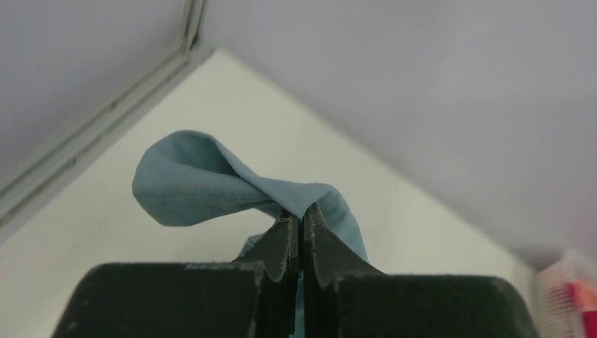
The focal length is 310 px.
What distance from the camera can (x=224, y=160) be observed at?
14.8cm

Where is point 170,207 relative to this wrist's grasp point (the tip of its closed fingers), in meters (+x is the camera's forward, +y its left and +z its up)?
(0.004, 0.066, -0.001)

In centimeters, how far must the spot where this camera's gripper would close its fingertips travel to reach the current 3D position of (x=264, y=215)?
35.4

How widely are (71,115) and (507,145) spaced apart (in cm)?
73.6

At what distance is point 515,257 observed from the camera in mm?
748

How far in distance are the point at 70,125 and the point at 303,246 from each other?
49.3 centimetres

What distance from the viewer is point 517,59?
1.518 feet

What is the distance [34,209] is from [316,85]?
48.7 cm

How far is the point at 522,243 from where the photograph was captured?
746 mm

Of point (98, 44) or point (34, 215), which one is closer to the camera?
point (34, 215)

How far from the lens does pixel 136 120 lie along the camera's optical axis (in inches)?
18.68

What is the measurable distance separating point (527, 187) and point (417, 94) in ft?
1.030

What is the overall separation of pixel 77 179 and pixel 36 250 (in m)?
0.097

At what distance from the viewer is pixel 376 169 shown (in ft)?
2.183

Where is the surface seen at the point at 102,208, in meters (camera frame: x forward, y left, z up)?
(0.394, 0.264, -0.047)

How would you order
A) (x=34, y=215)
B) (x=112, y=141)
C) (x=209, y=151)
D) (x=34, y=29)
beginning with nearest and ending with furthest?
(x=209, y=151) < (x=34, y=29) < (x=34, y=215) < (x=112, y=141)

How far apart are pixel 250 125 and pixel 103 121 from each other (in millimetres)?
233

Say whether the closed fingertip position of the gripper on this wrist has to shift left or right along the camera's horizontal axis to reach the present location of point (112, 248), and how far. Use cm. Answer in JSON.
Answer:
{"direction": "left", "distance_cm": 23.9}

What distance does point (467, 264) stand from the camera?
65.6 cm

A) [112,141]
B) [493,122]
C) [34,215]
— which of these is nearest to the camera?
[34,215]

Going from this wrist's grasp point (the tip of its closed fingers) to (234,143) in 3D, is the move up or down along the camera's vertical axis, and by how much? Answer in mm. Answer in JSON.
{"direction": "up", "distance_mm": 68}

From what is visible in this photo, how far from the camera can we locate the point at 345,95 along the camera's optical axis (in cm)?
61.3

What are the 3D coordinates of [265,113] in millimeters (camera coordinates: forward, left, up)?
(597, 76, 114)

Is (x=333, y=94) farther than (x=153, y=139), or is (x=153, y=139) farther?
(x=333, y=94)

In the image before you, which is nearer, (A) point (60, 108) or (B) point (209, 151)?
(B) point (209, 151)

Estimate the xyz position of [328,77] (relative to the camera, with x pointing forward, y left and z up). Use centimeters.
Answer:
(59.6, -4.8, 18.6)

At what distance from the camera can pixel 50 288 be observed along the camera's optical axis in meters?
0.335
